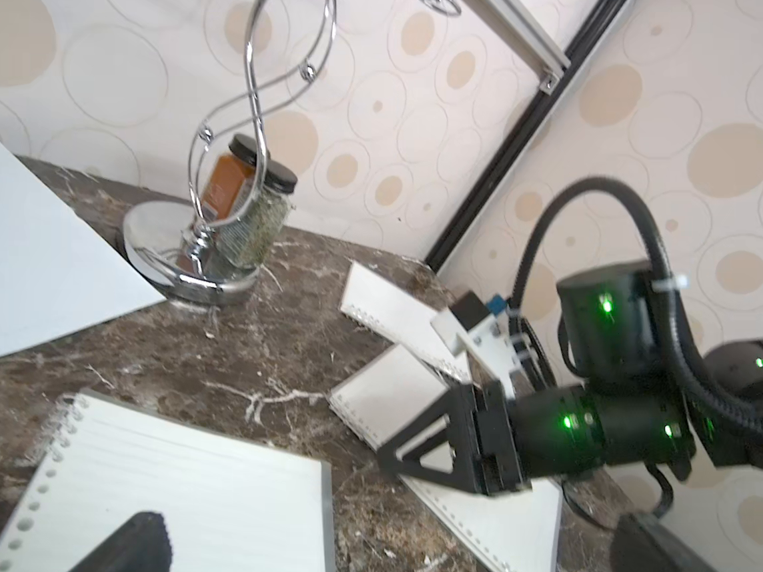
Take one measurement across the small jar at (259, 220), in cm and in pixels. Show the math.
True span ≈ 11.2 cm
Edge pixels: (229, 262), (293, 173)
Span in the image = √((293 − 229)² + (262 − 173)²) = 110 px
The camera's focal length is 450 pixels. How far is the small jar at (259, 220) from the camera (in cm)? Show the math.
Distance from the camera = focal length × true span / span in the image = 450 × 11.2 / 110 = 45.8 cm
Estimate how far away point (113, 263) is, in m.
0.41
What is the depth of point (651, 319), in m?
0.28
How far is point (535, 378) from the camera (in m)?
0.35
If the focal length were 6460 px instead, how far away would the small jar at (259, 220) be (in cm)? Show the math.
Distance from the camera = focal length × true span / span in the image = 6460 × 11.2 / 110 = 657.7 cm
